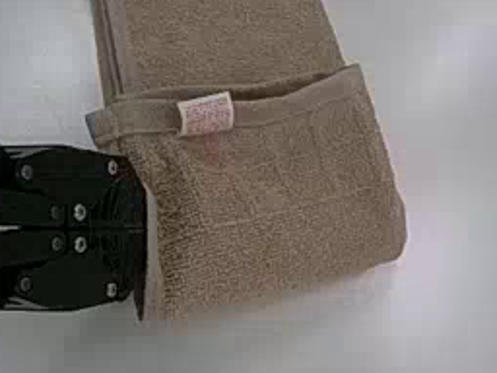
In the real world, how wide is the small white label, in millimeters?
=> Approx. 19 mm
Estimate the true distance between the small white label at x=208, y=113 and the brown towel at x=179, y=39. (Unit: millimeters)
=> Approx. 71 mm
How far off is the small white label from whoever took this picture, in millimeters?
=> Approx. 239 mm
